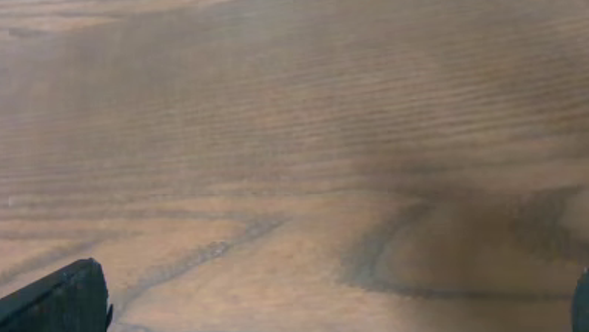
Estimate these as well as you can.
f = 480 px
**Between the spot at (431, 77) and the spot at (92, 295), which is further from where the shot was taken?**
spot at (431, 77)

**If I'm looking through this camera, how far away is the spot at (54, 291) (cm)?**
8.4

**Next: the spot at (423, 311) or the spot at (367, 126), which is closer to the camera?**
spot at (423, 311)

